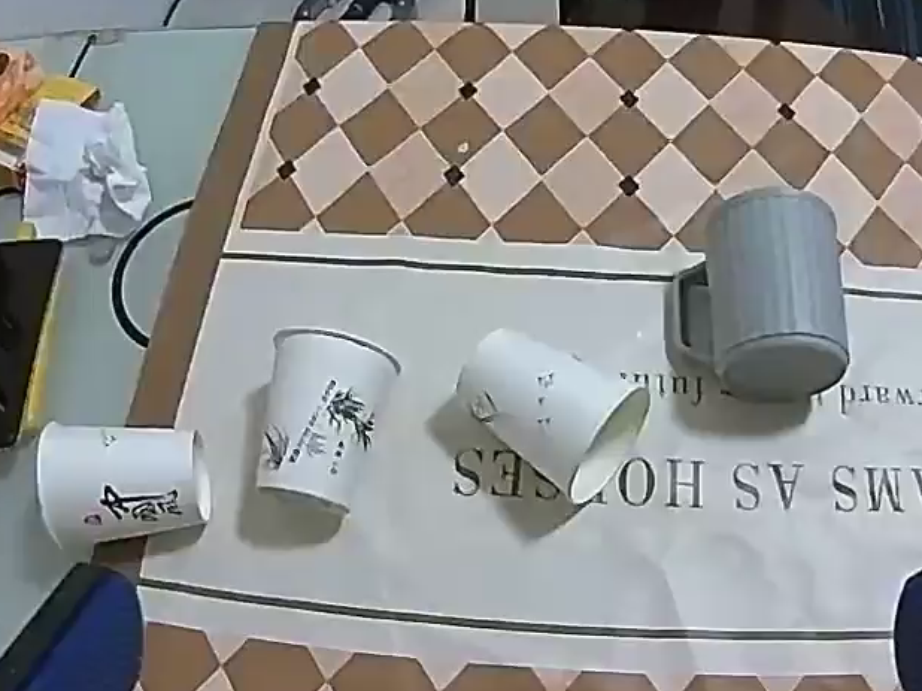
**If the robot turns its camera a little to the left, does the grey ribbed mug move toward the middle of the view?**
no

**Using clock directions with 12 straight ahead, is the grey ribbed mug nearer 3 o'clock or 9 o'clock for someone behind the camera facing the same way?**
3 o'clock

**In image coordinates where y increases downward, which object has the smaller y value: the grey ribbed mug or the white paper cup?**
the grey ribbed mug

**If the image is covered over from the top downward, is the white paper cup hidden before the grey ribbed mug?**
no

